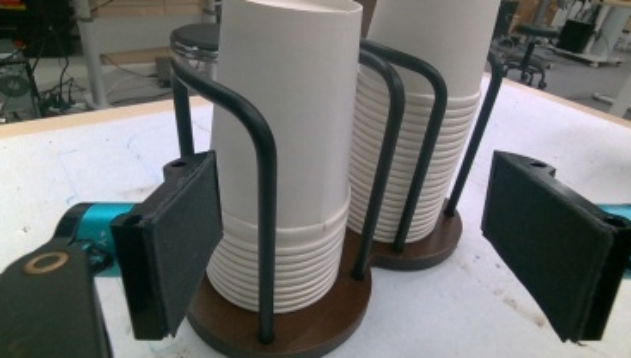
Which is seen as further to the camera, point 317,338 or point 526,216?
point 317,338

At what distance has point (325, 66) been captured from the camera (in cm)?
13.5

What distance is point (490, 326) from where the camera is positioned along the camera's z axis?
0.702ft

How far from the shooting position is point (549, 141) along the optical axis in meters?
0.449

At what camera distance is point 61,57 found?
2.239 metres

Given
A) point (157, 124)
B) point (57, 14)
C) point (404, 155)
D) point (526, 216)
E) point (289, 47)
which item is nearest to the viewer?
point (526, 216)

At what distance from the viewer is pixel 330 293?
20.6cm

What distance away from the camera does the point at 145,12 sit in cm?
165.6

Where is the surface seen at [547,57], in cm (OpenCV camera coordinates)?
(260.4, -136.0, 409.1)

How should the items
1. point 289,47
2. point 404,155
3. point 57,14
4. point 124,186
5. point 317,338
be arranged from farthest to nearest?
point 57,14 > point 124,186 > point 404,155 > point 317,338 > point 289,47

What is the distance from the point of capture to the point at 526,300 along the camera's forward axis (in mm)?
233

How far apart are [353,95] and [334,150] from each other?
0.024 m

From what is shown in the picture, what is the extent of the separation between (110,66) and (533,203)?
8.384 ft

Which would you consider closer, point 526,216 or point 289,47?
point 526,216

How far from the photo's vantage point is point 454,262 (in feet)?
0.835

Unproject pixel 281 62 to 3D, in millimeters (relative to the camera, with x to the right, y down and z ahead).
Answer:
(-12, -40, 129)

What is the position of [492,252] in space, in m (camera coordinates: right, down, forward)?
(0.128, 0.053, 0.268)

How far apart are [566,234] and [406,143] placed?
135 mm

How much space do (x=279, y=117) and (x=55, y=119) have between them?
1.138 ft

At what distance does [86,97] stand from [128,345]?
187.1 cm

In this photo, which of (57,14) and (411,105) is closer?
(411,105)

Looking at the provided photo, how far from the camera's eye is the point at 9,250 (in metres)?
0.221
